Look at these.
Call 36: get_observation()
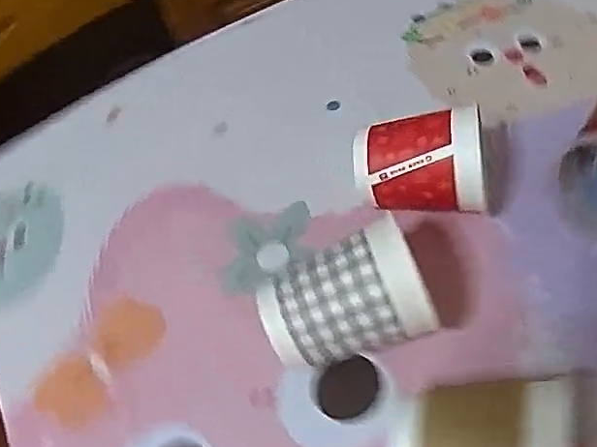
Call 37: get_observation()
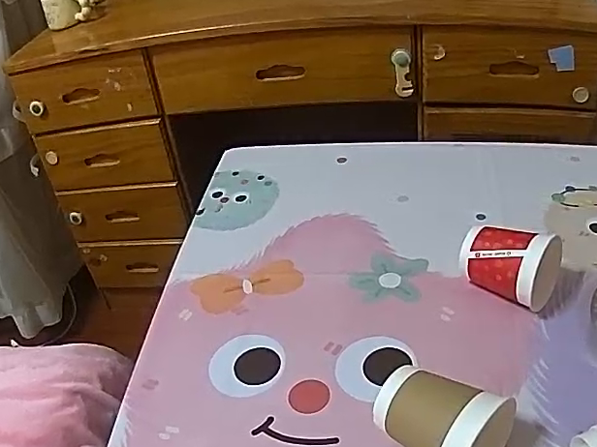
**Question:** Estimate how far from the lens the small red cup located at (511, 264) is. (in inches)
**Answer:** That's 20.2 inches.

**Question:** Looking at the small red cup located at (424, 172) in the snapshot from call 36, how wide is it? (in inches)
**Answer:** 3.2 inches wide.

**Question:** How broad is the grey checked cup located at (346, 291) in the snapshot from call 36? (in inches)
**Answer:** I'd put it at 2.4 inches.

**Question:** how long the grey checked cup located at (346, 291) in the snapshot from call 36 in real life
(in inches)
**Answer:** I'd guess 3.5 inches.

